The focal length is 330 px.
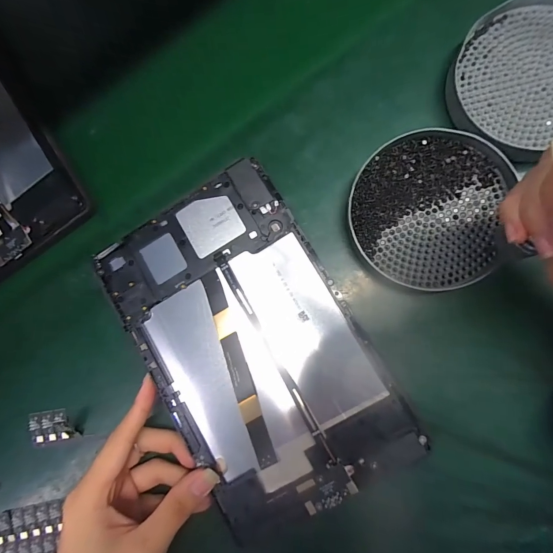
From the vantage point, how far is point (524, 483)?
0.775 feet

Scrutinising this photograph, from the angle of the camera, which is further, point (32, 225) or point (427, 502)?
point (32, 225)

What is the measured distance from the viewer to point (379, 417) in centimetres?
22.1

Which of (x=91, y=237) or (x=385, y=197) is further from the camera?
(x=91, y=237)

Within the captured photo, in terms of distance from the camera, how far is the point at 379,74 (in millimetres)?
276

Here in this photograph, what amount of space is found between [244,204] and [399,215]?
116 millimetres

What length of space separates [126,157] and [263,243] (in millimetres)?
152

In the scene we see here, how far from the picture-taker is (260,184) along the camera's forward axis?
0.810 feet

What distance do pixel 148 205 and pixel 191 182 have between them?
43 millimetres

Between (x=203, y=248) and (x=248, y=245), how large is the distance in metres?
0.03

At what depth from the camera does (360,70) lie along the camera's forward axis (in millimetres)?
279

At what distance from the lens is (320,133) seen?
0.893ft

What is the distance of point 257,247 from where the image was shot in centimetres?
24.4

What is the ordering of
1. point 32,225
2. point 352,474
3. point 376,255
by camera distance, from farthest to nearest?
point 32,225, point 376,255, point 352,474

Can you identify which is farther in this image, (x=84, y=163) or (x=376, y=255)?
(x=84, y=163)

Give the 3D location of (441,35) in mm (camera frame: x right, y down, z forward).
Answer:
(127, -186, 272)

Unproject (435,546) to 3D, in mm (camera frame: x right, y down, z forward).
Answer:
(120, 205, 243)

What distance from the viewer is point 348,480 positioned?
21.7cm

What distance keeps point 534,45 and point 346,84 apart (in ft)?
0.44

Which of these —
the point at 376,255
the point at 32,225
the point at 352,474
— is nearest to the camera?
the point at 352,474

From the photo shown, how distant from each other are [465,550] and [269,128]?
358mm

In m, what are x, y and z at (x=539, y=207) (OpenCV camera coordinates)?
(0.123, -0.032, 0.162)

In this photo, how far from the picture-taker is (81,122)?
0.31 m
